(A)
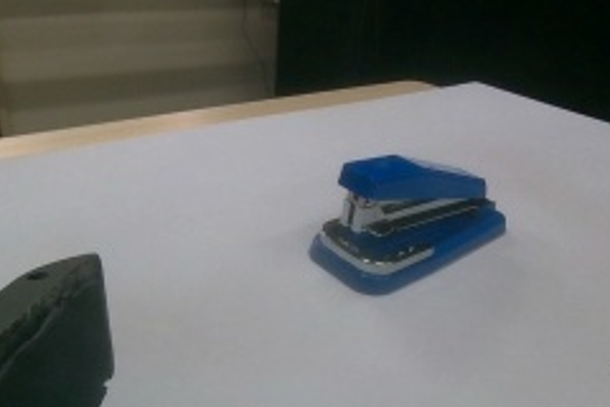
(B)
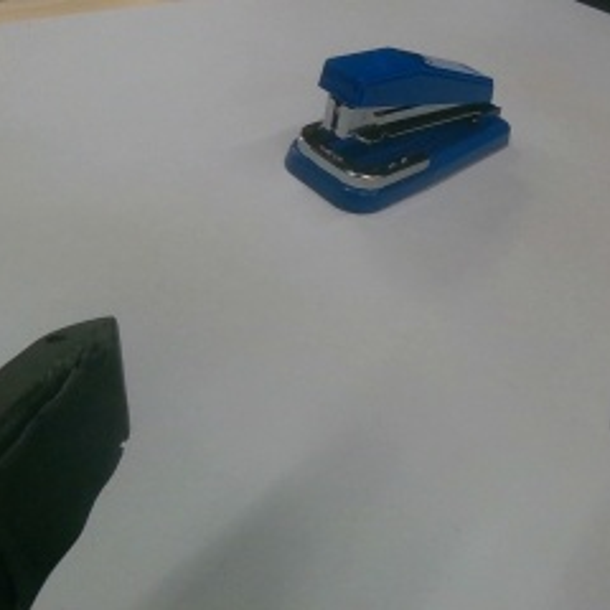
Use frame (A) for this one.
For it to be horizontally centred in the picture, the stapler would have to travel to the left.
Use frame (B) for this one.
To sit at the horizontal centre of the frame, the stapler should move left.
